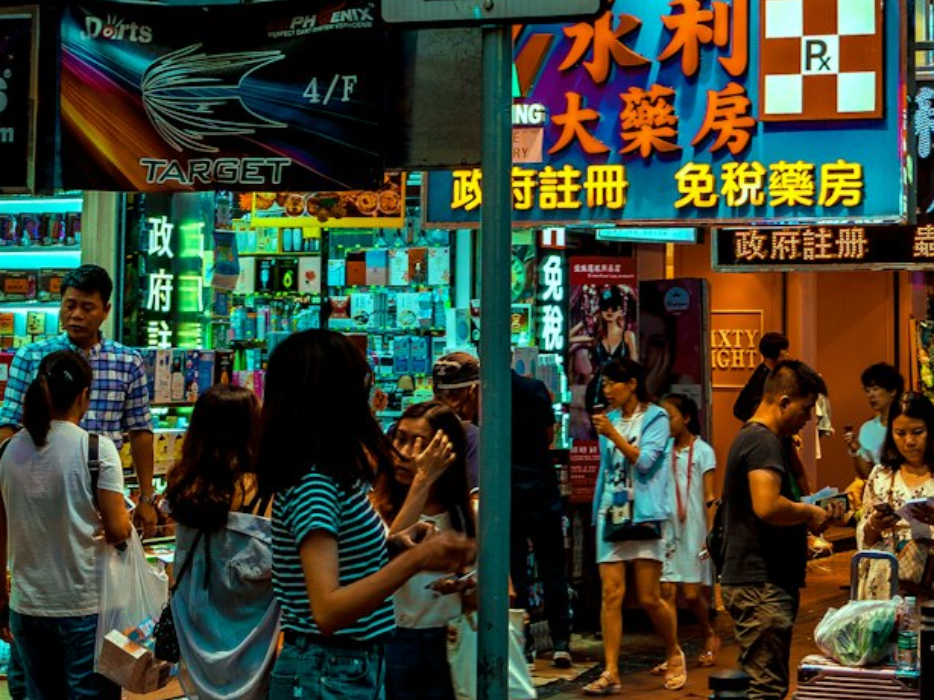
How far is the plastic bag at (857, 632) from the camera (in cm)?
914.8
